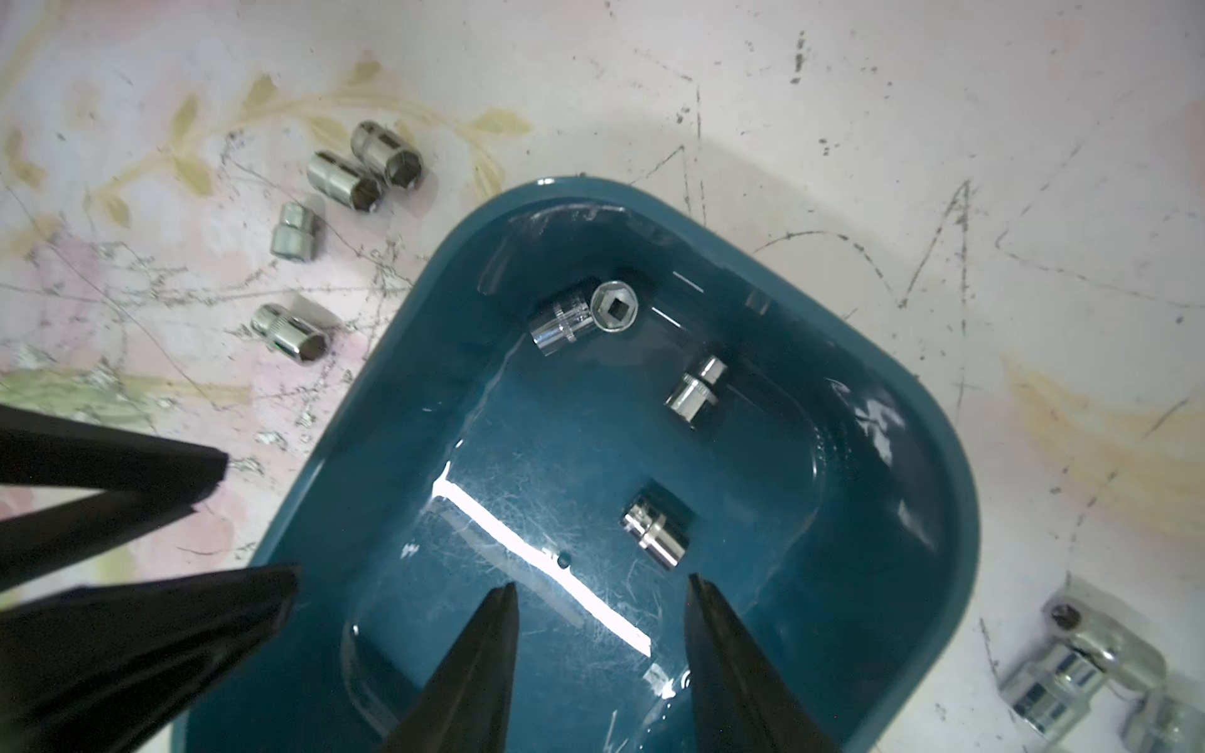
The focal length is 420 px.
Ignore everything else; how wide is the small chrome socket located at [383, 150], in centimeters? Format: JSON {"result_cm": 1.9}
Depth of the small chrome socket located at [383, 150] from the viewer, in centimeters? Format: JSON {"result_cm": 17.8}
